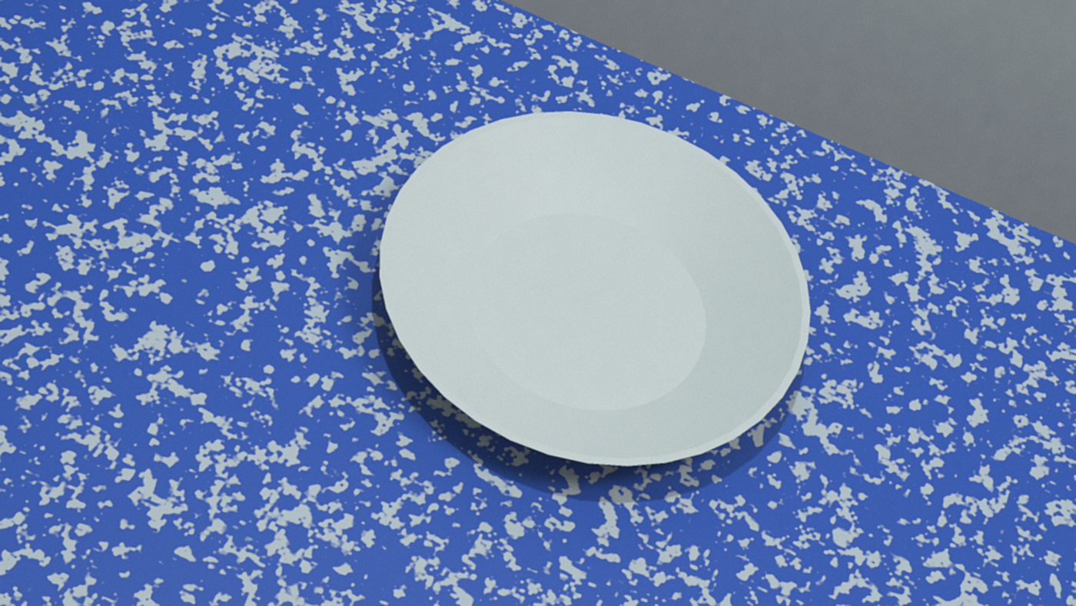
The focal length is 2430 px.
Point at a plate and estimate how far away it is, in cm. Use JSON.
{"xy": [594, 288], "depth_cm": 91.6}
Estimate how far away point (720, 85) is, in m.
1.19
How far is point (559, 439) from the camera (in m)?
0.86
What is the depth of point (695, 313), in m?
0.92
